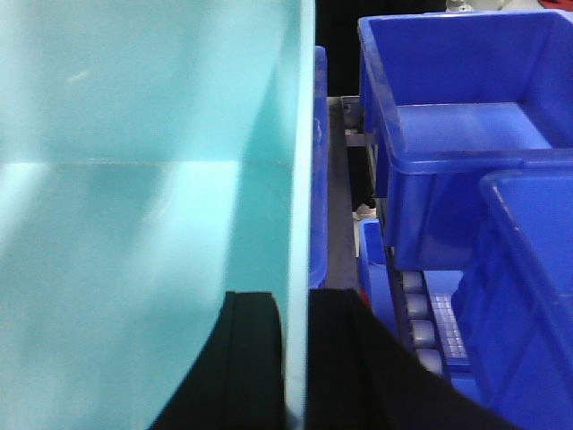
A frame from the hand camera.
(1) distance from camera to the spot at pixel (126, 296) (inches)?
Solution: 8.2 inches
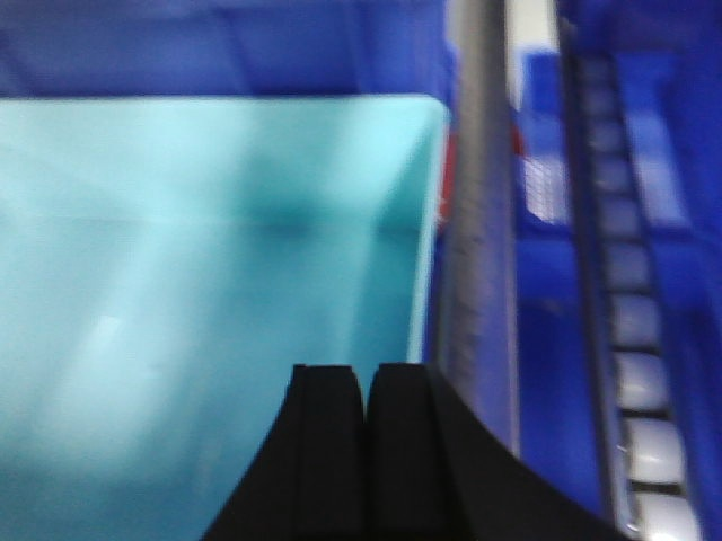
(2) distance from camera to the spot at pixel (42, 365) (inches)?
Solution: 13.5 inches
